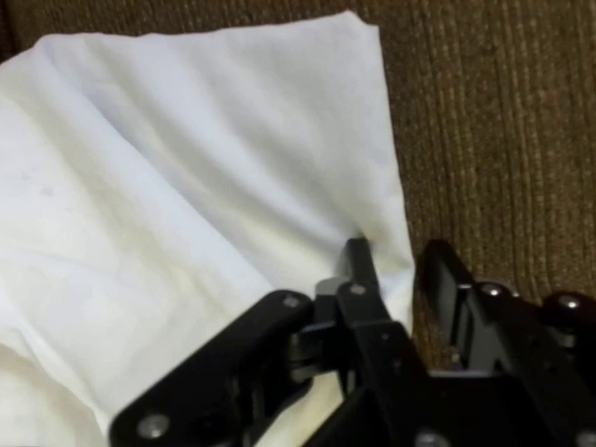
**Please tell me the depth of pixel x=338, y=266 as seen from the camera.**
164 millimeters

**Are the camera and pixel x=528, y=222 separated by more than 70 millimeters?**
Yes

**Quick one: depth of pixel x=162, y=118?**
173 millimeters

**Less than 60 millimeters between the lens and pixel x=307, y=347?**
No

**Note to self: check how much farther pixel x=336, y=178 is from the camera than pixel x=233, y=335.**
53 millimeters

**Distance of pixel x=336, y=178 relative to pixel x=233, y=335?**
73 millimeters

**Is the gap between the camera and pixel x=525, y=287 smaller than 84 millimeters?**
No

